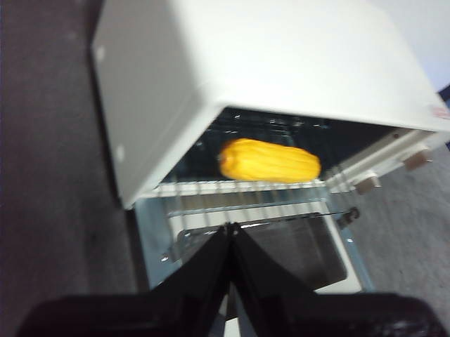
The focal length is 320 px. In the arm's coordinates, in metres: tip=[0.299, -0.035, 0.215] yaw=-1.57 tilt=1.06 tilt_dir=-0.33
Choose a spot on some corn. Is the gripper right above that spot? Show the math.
Corn: pixel (268, 161)
Spot straight below the gripper: (113, 319)
Offset right in the image ≈ 0.084 m
Offset up in the image ≈ 0.115 m
Image right, in the arm's axes = (cos(yaw), sin(yaw)) = (cos(-1.57), sin(-1.57)) = (0.001, -1.000)
Image up, in the arm's axes = (-sin(yaw), cos(yaw)) = (1.000, 0.001)
Move = offset right × image right + offset up × image up = 0.084 × (0.001, -1.000) + 0.115 × (1.000, 0.001) = (0.115, -0.084) m
New position = tip + move = (0.299, -0.035) + (0.115, -0.084) = (0.414, -0.119) m
Length of the move = √(0.115² + (-0.084)²) = 0.142 m
Lined up (within 0.02 m)? 0.142 ≥ 0.02, so no
